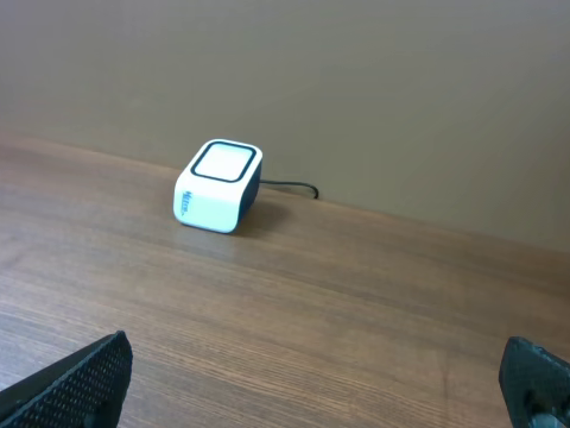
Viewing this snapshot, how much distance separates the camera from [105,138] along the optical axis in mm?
722

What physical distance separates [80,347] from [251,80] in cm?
43.4

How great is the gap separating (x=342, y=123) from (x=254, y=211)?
0.190 metres

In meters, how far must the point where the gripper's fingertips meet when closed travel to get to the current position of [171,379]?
0.250

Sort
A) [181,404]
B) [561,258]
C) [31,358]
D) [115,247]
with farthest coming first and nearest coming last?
1. [561,258]
2. [115,247]
3. [31,358]
4. [181,404]

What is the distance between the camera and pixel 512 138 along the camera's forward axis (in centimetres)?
52.4

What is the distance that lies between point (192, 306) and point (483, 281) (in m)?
0.356

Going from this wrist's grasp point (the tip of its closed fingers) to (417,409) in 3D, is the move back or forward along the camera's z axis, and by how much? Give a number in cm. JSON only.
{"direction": "forward", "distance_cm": 20.3}

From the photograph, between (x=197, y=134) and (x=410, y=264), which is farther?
(x=197, y=134)

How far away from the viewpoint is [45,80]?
0.706 m

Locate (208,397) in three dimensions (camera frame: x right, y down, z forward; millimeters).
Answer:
(-57, 138, 294)

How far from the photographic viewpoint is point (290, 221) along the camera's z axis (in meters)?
0.566

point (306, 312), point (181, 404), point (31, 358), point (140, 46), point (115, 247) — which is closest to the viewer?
point (181, 404)

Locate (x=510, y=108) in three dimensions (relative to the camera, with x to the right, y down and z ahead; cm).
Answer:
(31.4, -14.7, 51.0)

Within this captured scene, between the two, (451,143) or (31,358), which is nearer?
(31,358)

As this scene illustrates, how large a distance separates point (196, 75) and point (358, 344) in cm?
48.1

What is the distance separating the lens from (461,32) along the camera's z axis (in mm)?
491

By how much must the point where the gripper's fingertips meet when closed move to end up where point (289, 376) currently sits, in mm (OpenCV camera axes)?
(-4, 99, 224)

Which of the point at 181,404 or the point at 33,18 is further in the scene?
the point at 33,18

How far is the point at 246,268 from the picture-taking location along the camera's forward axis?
1.474 ft

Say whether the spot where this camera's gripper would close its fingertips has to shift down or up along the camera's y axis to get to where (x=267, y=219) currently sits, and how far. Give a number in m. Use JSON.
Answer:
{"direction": "up", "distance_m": 0.027}

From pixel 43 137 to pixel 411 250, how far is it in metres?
0.702

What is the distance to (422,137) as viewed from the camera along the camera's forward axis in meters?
0.561

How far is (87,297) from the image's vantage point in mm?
380

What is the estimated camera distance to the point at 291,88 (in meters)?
0.588

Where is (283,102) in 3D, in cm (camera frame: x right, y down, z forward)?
(-0.2, -17.3, 60.1)

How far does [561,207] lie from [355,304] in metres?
0.379
